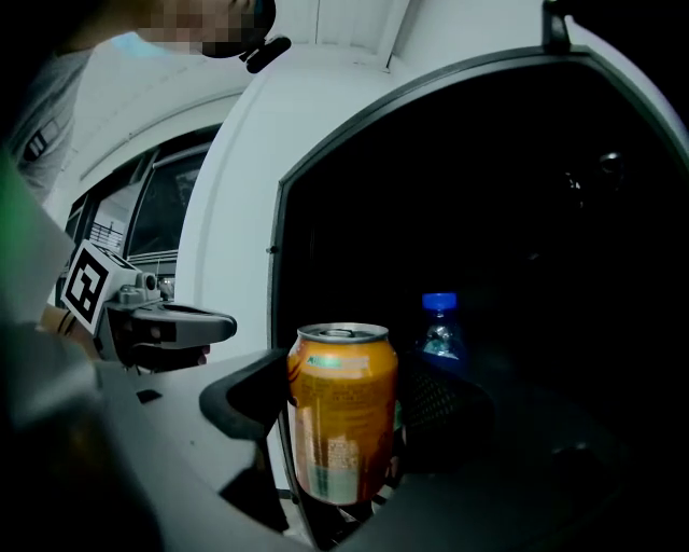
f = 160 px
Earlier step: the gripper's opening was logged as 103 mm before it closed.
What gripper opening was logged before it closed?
103 mm

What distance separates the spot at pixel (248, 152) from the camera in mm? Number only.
518

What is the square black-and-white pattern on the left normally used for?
It is normally used as a marker that a camera can detect to track position and orientation.

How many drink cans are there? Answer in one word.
One

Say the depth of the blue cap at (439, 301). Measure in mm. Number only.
160

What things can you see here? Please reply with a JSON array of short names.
["drink can", "bottle", "gripper", "black-and-white square marker", "window", "person"]

